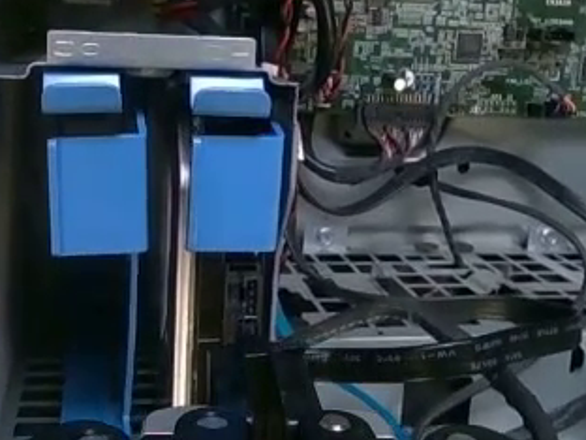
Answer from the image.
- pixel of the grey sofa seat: No grey sofa seat in view
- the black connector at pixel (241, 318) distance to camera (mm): 177
